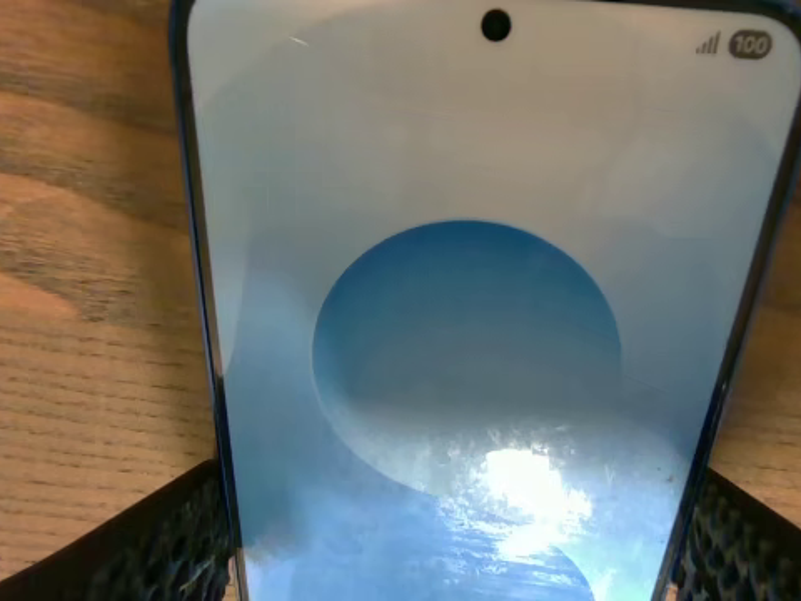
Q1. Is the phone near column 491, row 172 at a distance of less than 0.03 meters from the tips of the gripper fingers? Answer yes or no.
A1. No

